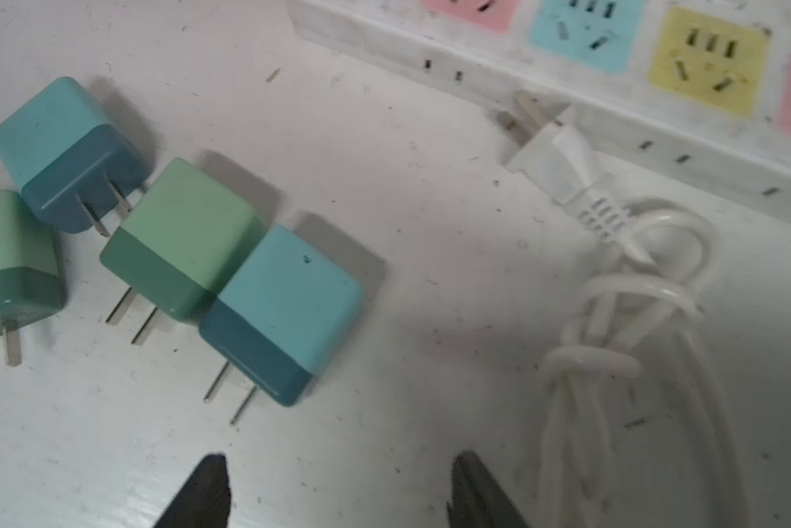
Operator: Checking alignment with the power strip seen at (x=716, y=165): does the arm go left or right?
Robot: The power strip seen at (x=716, y=165)? right.
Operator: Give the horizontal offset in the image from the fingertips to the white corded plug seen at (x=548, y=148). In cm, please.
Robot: Best guess: 8 cm right.
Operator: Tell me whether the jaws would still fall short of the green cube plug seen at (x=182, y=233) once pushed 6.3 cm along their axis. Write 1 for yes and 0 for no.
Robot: 1
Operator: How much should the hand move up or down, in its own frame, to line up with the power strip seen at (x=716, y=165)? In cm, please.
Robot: The TCP, moving up or down in the tool frame to center on the power strip seen at (x=716, y=165), needs to go 3 cm up.
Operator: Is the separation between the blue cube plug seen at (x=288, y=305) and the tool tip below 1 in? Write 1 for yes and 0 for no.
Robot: 0
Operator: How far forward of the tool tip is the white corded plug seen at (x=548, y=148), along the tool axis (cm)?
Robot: That'd be 9 cm.
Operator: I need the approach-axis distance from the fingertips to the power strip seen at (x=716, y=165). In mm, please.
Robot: The power strip seen at (x=716, y=165) is 88 mm ahead.
